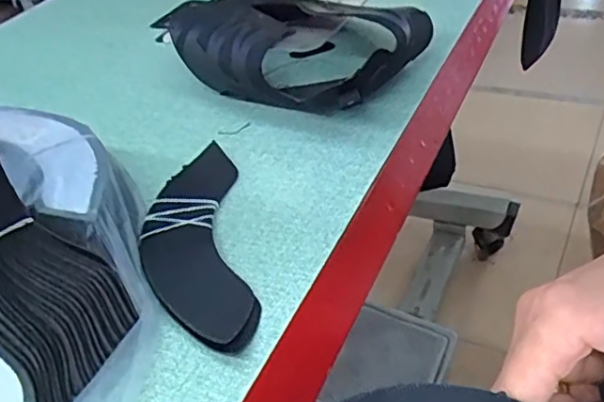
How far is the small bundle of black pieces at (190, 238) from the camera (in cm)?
34.9
